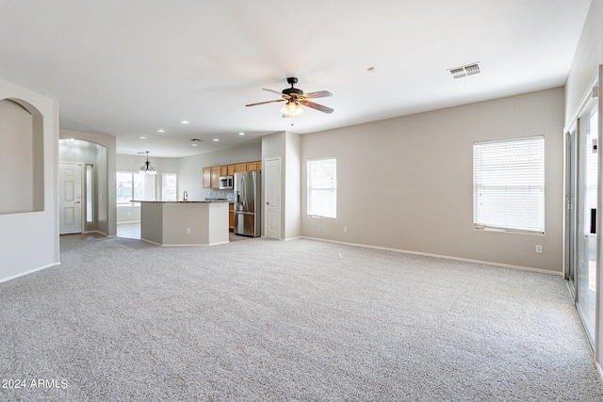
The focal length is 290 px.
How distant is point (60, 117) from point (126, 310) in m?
4.95

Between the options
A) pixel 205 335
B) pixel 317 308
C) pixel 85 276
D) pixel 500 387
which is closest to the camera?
pixel 500 387

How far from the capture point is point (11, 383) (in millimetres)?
1833

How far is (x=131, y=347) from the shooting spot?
225cm

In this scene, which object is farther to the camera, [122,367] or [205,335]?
[205,335]

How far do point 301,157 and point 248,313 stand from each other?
5.30m

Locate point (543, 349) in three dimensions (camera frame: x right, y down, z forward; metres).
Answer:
(1.87, 1.15, 2.27)

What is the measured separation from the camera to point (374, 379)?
1.89 m

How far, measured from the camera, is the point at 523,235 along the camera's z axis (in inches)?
176

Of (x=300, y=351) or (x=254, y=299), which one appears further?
(x=254, y=299)

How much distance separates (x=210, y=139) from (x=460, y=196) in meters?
6.48

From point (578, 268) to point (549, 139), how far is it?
2.06 meters

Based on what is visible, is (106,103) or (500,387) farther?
(106,103)

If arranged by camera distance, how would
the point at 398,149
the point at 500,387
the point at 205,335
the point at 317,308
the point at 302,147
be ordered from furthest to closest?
the point at 302,147, the point at 398,149, the point at 317,308, the point at 205,335, the point at 500,387

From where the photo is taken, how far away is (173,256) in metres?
5.41

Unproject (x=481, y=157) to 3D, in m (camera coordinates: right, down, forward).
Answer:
(3.01, -0.72, 4.89)

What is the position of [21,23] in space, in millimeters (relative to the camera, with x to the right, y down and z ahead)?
(-2483, -1577, 2592)

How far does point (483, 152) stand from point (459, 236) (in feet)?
4.81

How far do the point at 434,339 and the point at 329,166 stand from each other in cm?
515

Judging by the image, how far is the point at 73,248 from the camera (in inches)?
245

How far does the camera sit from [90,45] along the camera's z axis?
2996 mm

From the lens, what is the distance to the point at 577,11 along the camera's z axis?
2.49m

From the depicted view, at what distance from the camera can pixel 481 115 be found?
4.82m
